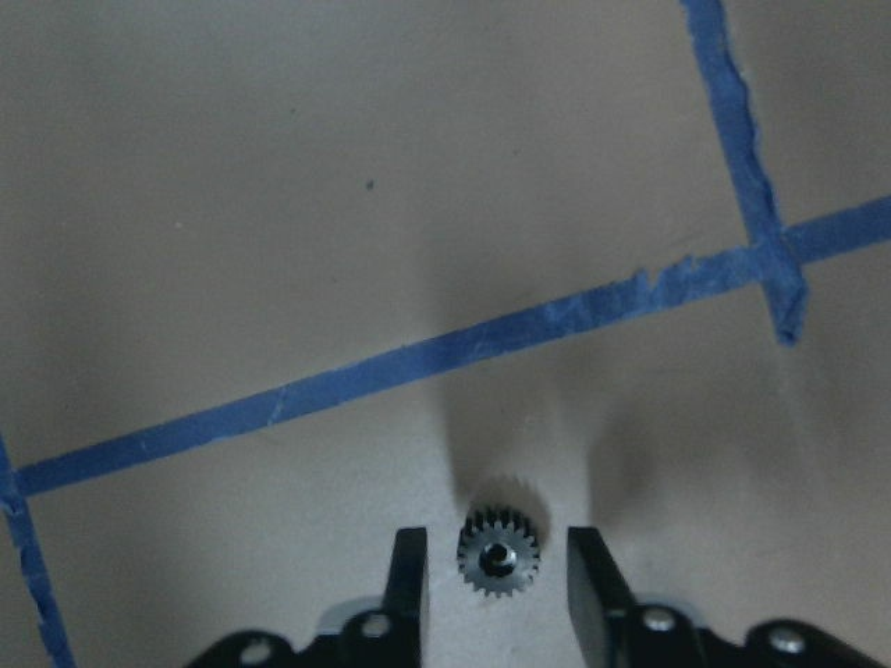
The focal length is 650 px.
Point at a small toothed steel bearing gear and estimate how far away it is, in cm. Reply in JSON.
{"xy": [499, 555], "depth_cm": 17.5}
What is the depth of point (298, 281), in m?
0.19
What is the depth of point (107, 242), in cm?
20.0
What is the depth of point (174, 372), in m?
0.20
